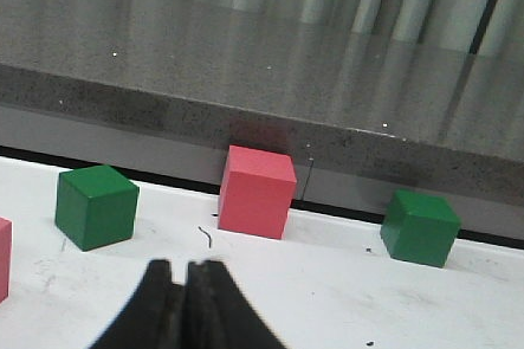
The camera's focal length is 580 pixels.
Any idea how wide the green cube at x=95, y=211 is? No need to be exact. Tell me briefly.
A gripper closing on the green cube at x=95, y=211 needs an opening of about 0.06 meters.
